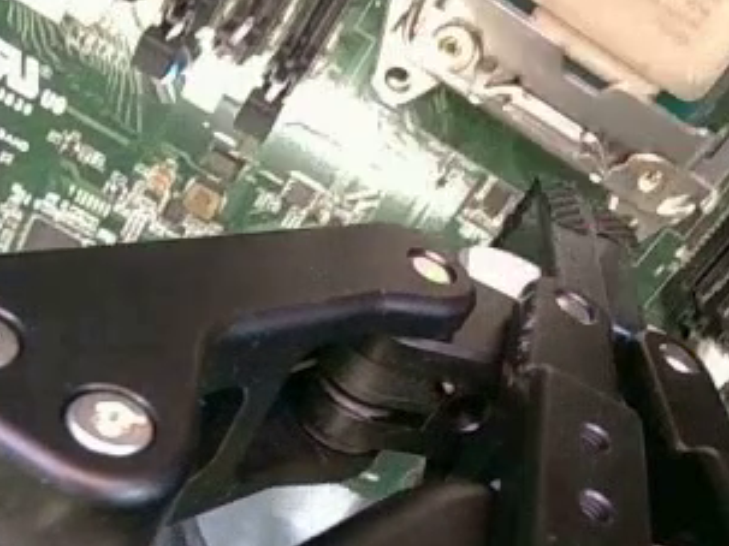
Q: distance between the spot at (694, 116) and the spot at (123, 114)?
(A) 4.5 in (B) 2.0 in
(A) 4.5 in
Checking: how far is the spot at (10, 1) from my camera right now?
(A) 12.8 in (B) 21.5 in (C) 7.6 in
(C) 7.6 in
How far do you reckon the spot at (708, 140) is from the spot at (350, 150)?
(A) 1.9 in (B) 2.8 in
(B) 2.8 in
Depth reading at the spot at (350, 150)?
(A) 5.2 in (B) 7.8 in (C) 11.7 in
(B) 7.8 in
